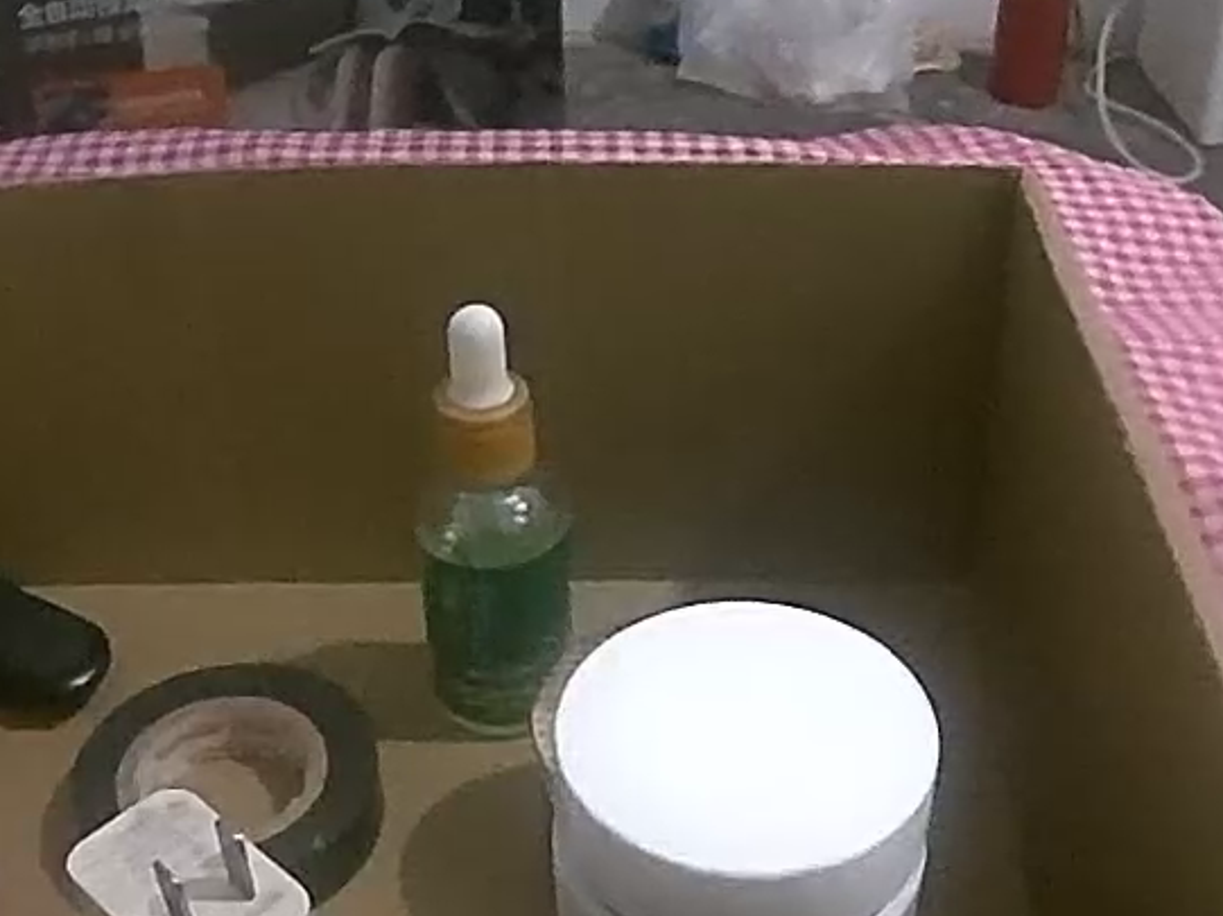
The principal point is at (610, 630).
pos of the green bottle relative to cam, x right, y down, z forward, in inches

(-1.0, -0.7, 12.8)

